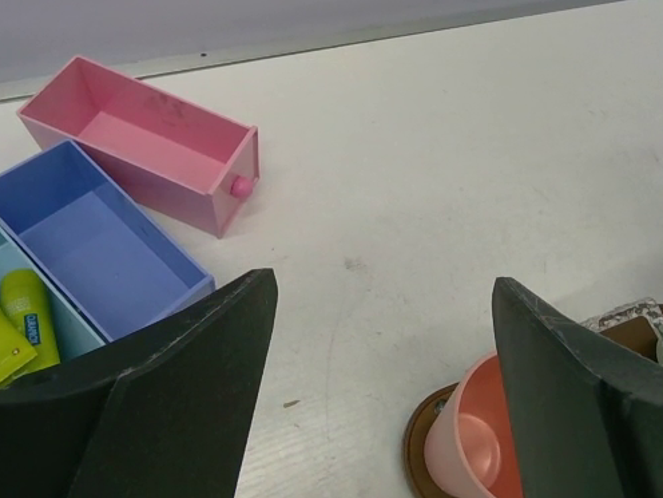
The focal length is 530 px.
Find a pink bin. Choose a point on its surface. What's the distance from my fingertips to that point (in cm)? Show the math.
Where the fingertips would meet: pixel (381, 286), depth ≈ 14.9 cm
Pink bin: pixel (141, 138), depth ≈ 48.8 cm
Ahead = object depth - fingertip depth = 48.8 - 14.9 = 33.9 cm
Right of the fingertips ≈ -23.7 cm
Down from the fingertips ≈ -9.8 cm
Total distance = √(ahead² + right² + down²) = √(33.9² + (-23.7)² + (-9.8)²) = 42.5 cm
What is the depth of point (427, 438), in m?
0.376
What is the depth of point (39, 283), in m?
0.380
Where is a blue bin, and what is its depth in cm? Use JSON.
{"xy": [88, 233], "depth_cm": 43.6}
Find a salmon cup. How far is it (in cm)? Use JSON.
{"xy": [480, 439], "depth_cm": 39.5}
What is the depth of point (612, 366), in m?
0.083
